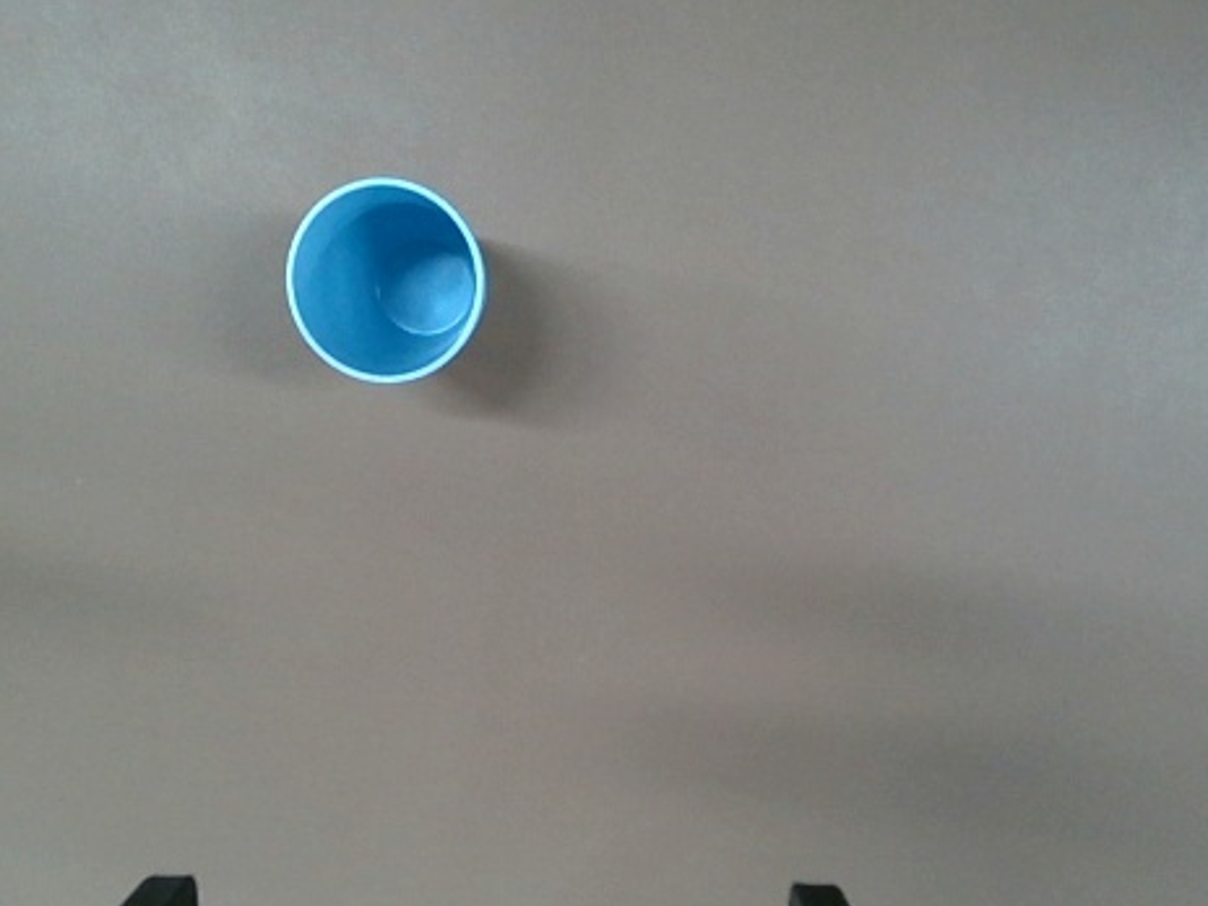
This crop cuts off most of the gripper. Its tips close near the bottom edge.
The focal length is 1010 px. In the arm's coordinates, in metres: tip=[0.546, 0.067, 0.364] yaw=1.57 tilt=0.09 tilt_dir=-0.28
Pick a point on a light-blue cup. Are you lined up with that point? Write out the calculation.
Light-blue cup: at (386, 272)
Where the gripper would land: (557, 514)
Gap right in the picture ≈ -0.081 m
Gap up in the picture ≈ 0.122 m
Picture right, in the arm's axes = (cos(yaw), sin(yaw)) = (cos(1.57), sin(1.57)) = (0.001, 1.000)
Picture up, in the arm's axes = (-sin(yaw), cos(yaw)) = (-1.000, 0.001)
Move = gap right × picture right + gap up × picture up = -0.081 × (0.001, 1.000) + 0.122 × (-1.000, 0.001) = (-0.122, -0.081) m
Target = tip + move = (0.546, 0.067) + (-0.122, -0.081) = (0.424, -0.014) m
Distance to move = √((-0.122)² + (-0.081)²) = 0.146 m
Lined up (within 0.02 m)? 0.146 ≥ 0.02, so no
